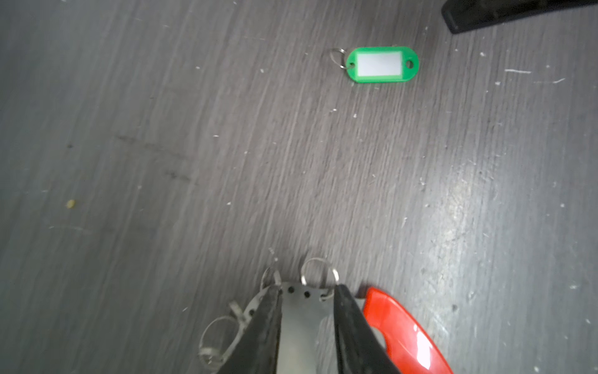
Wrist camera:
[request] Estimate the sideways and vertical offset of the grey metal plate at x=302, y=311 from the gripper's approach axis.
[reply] Left by 0.001 m, down by 0.038 m.
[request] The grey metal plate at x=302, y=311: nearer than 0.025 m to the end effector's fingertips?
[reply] No.
